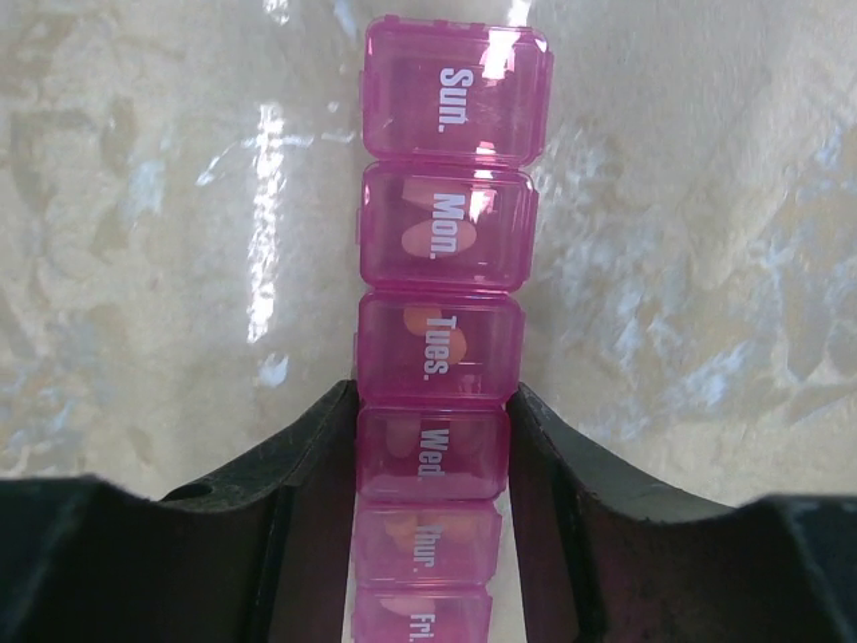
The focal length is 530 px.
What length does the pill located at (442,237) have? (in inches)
0.7 in
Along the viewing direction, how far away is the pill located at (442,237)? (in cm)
11.9 cm
